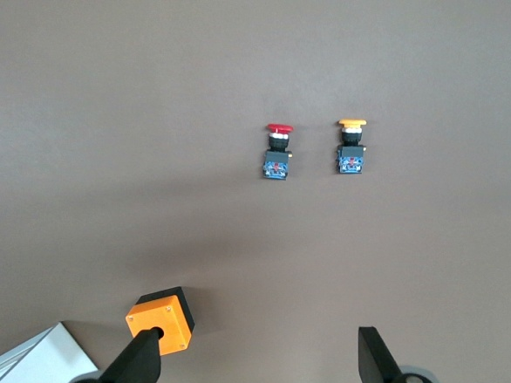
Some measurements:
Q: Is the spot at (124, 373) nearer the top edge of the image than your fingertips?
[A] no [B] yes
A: [A] no
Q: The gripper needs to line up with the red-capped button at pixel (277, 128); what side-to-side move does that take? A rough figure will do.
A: right: 1 centimetre
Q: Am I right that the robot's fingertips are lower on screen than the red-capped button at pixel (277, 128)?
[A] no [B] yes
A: [B] yes
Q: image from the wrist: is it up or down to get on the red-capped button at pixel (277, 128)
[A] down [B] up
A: [B] up
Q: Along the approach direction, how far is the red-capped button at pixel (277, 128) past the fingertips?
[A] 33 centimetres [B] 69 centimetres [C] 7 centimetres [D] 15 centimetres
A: [A] 33 centimetres
